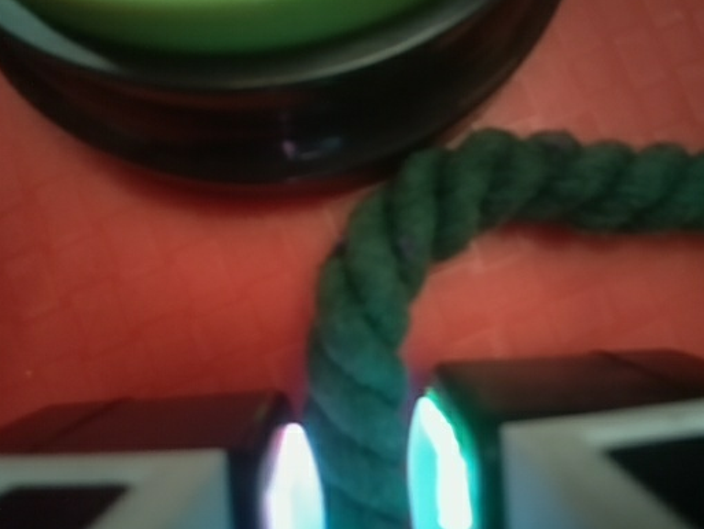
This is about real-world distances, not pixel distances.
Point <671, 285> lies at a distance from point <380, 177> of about 48 mm.
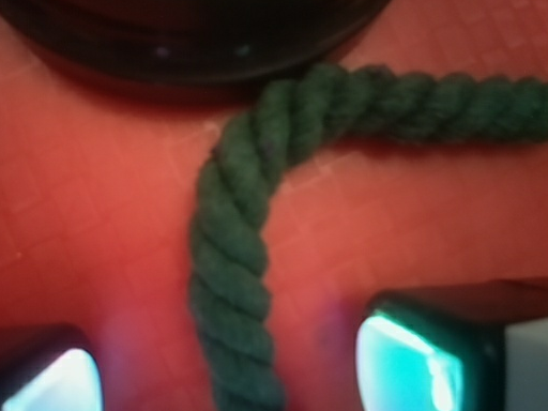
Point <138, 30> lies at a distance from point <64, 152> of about 27 mm.
